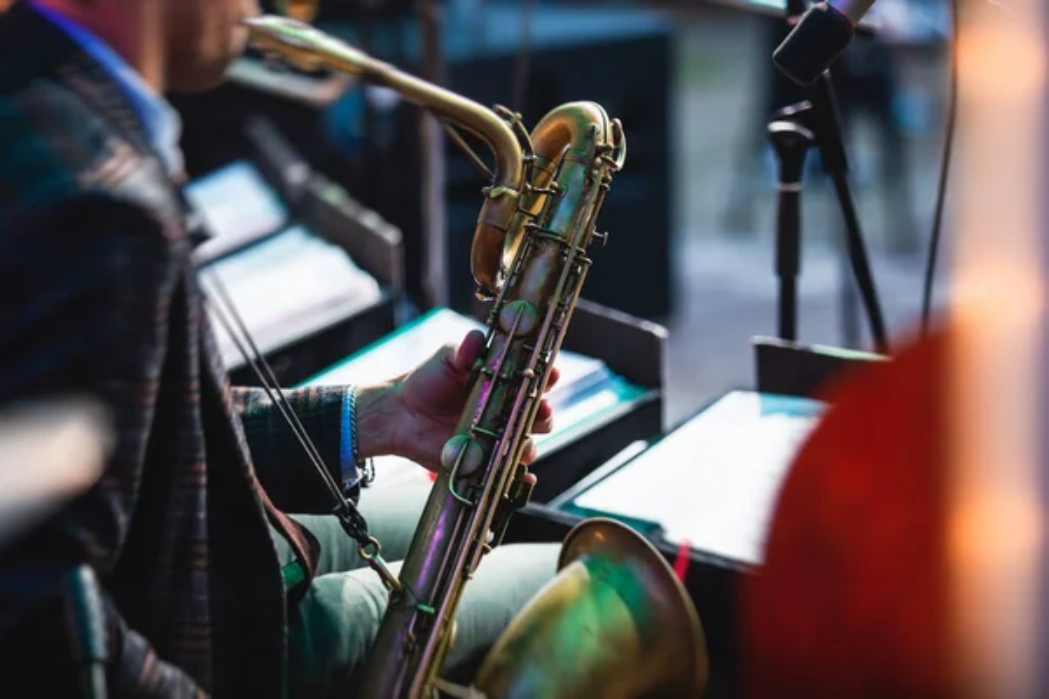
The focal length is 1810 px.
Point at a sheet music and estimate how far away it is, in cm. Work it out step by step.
Position in the image: (453, 332)
Edge pixels: (324, 374), (607, 371)
Size in pixels = √((607 − 324)² + (374 − 371)²) = 283 px
Physical size ≈ 29.5 cm
Distance from the camera = focal length × physical size ÷ size in pixels = 1810 × 29.5 ÷ 283 = 188.7 cm
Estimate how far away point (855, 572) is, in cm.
130.7
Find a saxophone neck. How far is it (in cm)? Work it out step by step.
Position in the image: (425, 96)
Edge pixels: (261, 16), (516, 201)
Size in pixels = √((516 − 261)² + (201 − 16)²) = 315 px
Physical size ≈ 28.2 cm
Distance from the camera = focal length × physical size ÷ size in pixels = 1810 × 28.2 ÷ 315 = 162.0 cm
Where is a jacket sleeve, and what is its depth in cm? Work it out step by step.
Position in the image: (287, 448)
Edge pixels: (284, 390), (310, 512)
Size in pixels = √((310 − 284)² + (512 − 390)²) = 125 px
Physical size ≈ 10.4 cm
Distance from the camera = focal length × physical size ÷ size in pixels = 1810 × 10.4 ÷ 125 = 150.6 cm
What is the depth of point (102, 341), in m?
1.15
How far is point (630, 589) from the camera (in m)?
1.41
